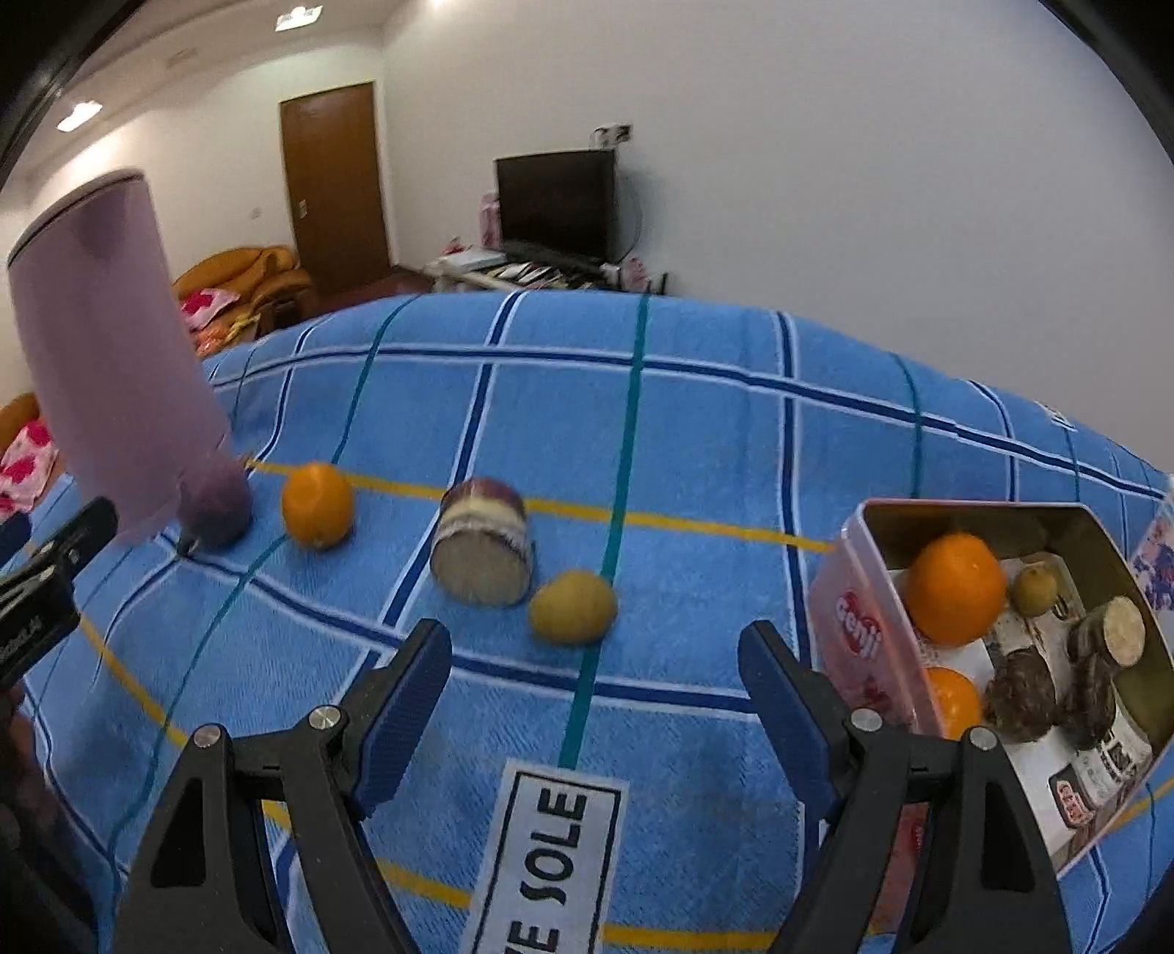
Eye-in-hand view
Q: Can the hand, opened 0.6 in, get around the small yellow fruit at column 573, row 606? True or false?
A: false
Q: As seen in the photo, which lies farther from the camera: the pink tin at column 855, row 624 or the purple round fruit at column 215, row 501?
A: The purple round fruit lies farther out.
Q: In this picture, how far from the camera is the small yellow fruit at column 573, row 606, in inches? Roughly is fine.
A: Roughly 6 in.
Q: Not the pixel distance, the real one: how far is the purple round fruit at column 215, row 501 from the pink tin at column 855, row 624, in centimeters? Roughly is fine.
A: It's about 28 cm.
